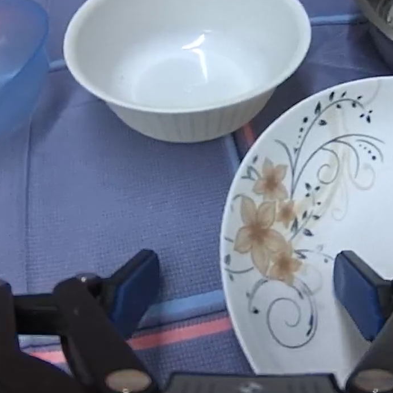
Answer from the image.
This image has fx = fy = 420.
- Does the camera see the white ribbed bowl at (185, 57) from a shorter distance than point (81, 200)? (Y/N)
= N
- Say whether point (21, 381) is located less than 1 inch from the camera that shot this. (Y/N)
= N
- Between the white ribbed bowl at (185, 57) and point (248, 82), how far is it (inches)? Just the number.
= 1.6
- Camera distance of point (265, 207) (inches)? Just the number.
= 6.5
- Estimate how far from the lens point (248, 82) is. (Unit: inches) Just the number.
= 8.5
